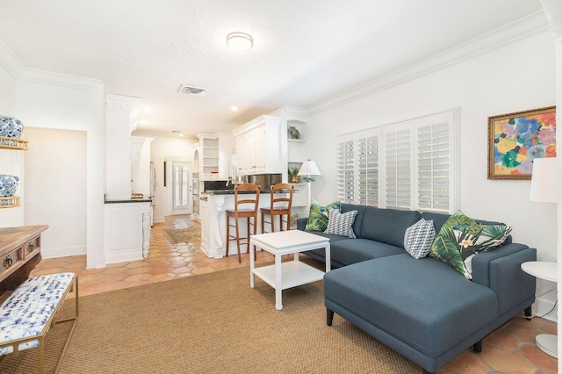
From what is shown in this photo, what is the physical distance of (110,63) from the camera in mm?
3182

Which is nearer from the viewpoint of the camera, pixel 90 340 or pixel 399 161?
pixel 90 340

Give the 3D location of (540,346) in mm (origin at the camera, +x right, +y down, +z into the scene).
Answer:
(1885, 1158, 1911)

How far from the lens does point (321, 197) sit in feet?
16.2

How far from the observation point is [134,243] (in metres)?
4.14

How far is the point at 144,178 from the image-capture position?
271 inches

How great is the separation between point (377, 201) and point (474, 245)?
177 centimetres

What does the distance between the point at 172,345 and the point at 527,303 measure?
290 cm

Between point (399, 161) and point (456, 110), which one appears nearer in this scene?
point (456, 110)

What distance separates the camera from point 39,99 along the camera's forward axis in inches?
137

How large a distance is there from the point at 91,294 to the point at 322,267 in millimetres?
2774

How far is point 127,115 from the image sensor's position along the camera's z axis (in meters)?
4.42

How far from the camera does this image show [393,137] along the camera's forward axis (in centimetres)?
363

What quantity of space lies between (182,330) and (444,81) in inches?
148

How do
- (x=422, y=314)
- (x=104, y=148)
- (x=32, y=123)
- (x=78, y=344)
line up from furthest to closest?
(x=104, y=148) > (x=32, y=123) > (x=78, y=344) > (x=422, y=314)

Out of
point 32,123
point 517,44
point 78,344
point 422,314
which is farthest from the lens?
point 32,123

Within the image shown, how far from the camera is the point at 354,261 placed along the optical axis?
117 inches

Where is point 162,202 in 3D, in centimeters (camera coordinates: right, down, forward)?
(-383, 49, 847)

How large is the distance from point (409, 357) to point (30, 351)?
2629 millimetres

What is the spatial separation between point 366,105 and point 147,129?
5.87 meters

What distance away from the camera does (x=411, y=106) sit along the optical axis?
3436 mm

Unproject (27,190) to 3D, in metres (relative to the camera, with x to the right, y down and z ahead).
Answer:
(-3.92, 0.06, 4.07)
